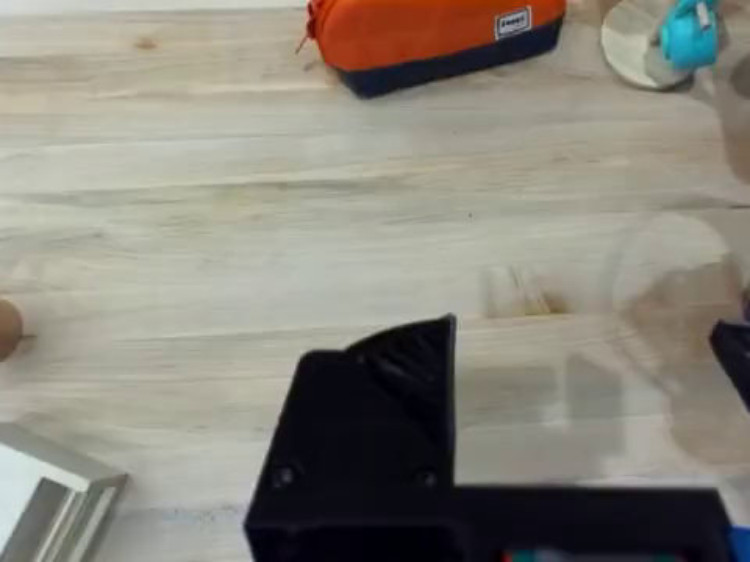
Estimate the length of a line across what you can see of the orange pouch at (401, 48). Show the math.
True span ≈ 22.3 cm
Edges: (319, 48), (552, 48)
Span in pixels = 552 − 319 = 233 px
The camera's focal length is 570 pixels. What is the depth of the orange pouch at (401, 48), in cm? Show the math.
Distance from the camera = focal length × true span ÷ span in pixels = 570 × 22.3 ÷ 233 = 54.6 cm
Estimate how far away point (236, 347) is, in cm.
49.0
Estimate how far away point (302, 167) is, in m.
0.528
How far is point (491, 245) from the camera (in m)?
0.517
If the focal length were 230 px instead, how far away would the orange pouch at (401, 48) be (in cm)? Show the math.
Distance from the camera = focal length × true span ÷ span in pixels = 230 × 22.3 ÷ 233 = 22.0 cm
